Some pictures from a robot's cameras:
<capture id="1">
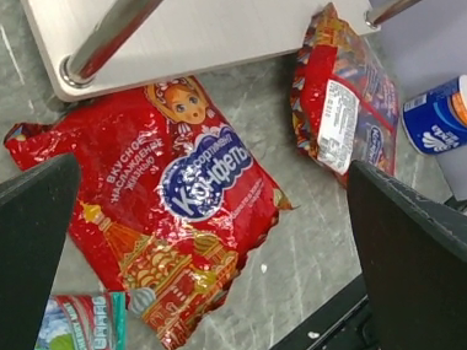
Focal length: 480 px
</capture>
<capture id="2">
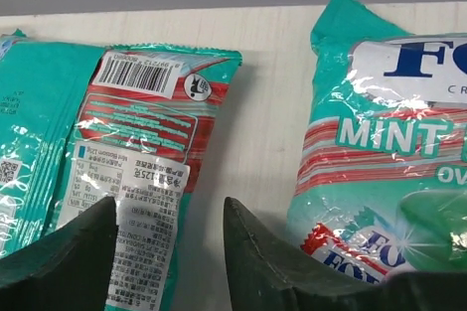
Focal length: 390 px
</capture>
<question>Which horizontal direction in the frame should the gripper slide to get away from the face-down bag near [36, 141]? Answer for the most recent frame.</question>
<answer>Right</answer>
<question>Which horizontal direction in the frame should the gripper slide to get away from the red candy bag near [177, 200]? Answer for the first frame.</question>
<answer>Right</answer>
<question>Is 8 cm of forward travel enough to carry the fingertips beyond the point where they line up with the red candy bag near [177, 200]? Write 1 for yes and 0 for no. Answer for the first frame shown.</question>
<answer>0</answer>
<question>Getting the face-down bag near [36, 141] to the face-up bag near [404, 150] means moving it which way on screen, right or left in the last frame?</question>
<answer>Right</answer>
